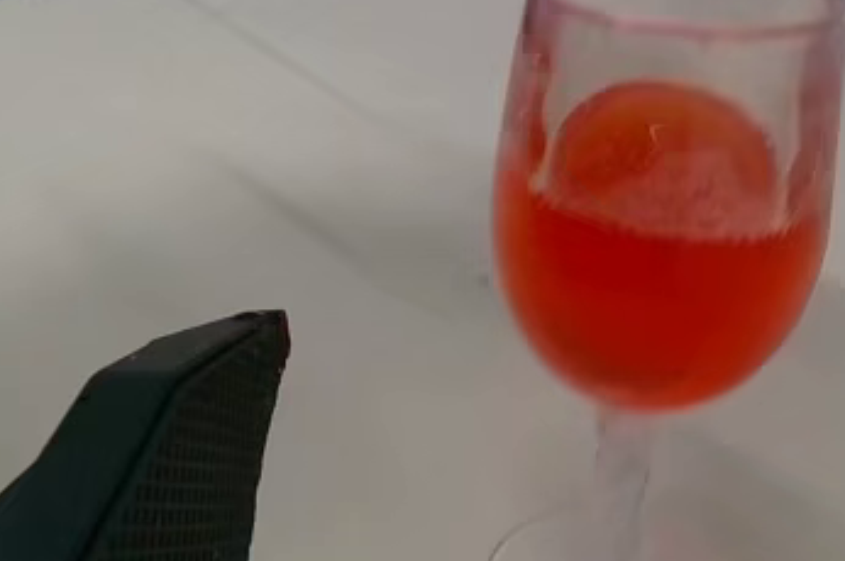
So how far away from us is the drink near <660, 267> in this picture? (in millimetres)
Roughly 167 millimetres.

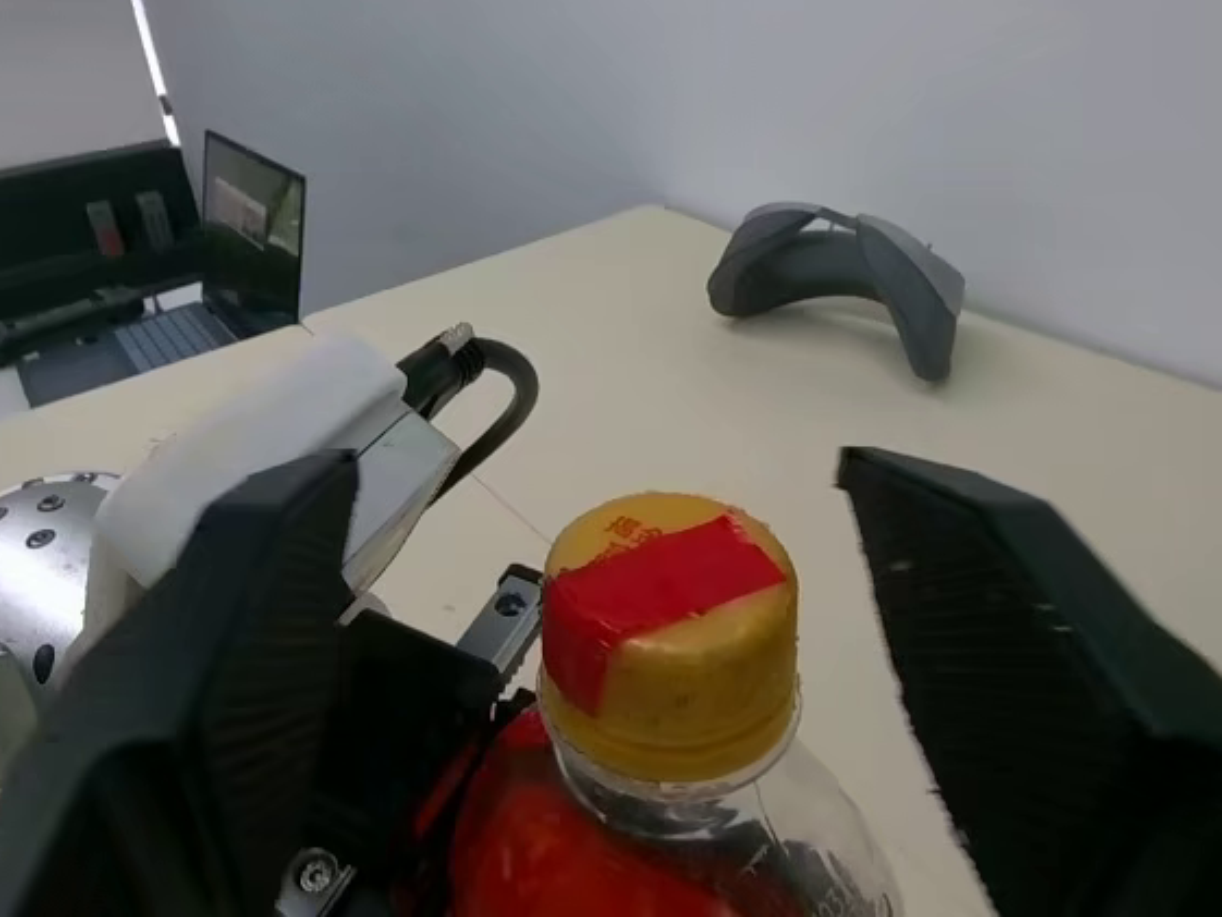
So how far away from us is the laptop in this picture? (in millimetres)
Roughly 857 millimetres.

